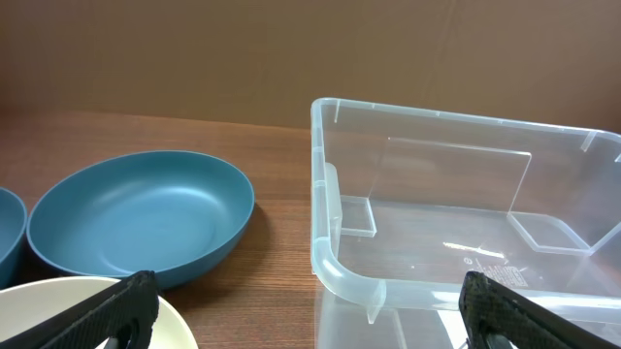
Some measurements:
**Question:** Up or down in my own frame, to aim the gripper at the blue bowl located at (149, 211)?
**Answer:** Down.

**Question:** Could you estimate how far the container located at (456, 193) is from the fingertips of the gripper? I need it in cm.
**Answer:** About 38.7cm.

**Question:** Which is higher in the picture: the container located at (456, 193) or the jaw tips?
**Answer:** The container located at (456, 193).

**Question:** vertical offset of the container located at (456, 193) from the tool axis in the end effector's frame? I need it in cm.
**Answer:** Down 13.8cm.

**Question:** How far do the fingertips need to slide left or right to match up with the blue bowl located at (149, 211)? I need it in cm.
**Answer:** Left 18.6cm.

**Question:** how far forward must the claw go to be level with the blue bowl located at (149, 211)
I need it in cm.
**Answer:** About 23.5cm.

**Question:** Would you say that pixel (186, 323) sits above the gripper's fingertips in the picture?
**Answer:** No.

